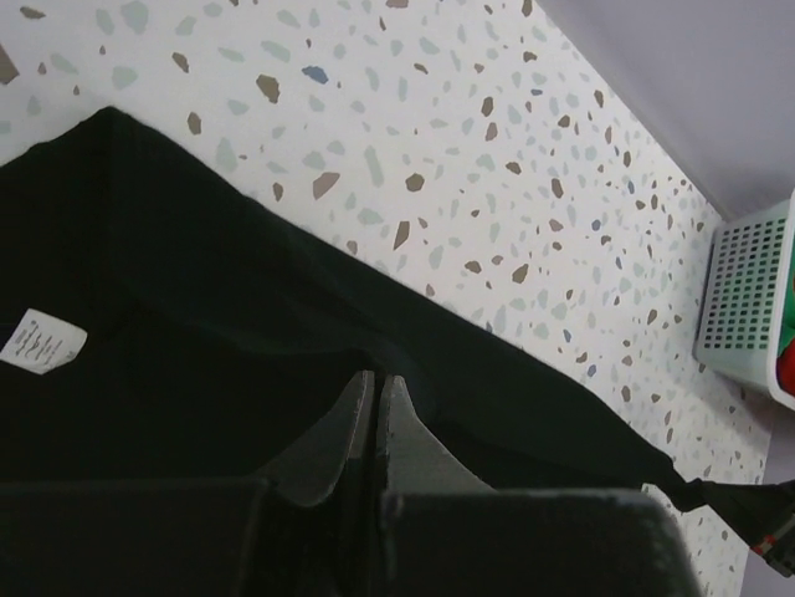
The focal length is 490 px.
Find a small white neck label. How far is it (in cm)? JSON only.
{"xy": [45, 342], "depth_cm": 25.9}
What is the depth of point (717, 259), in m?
0.640
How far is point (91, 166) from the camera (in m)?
0.267
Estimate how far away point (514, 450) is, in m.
0.424
